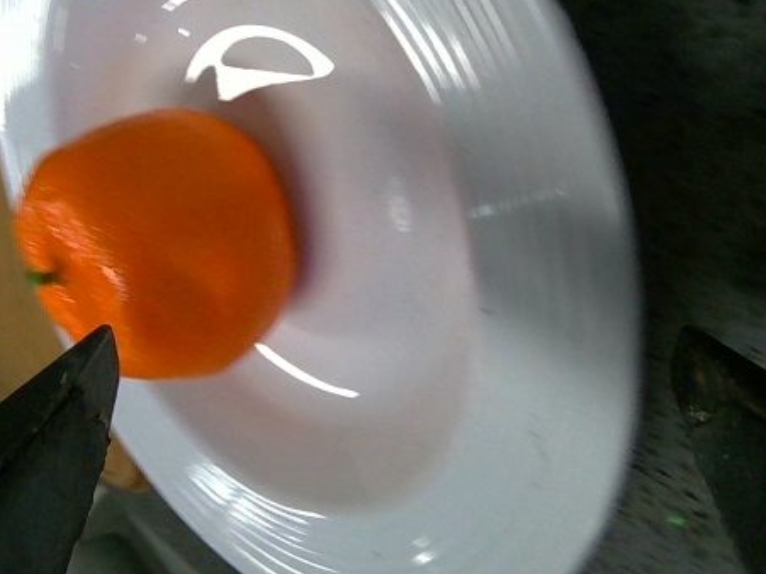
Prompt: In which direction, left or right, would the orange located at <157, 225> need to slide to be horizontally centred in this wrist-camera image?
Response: right

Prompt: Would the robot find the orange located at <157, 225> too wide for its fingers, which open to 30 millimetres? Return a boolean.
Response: True

